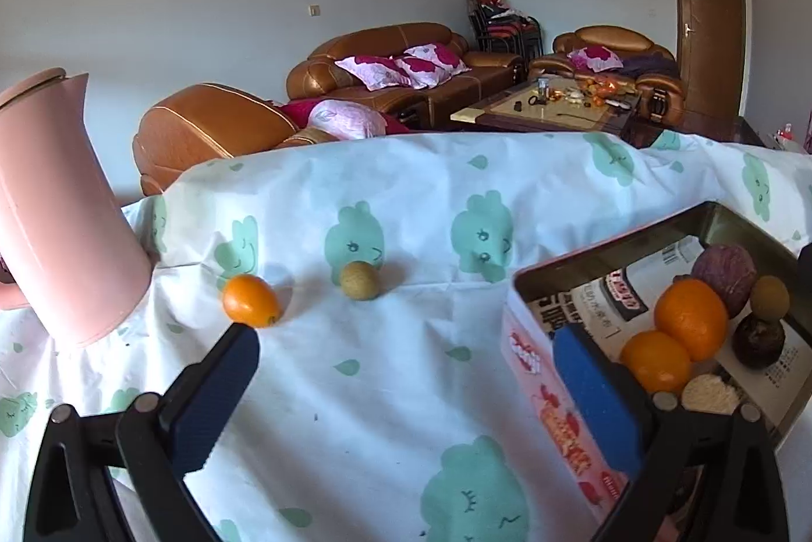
Swinging the camera left or right would put the small orange fruit at (x=248, y=300) farther from the centre of view. Which is it?
right
After a horizontal flip of this frame, like a selfie preview, where would the small orange fruit at (x=248, y=300) appear: right or left?
right
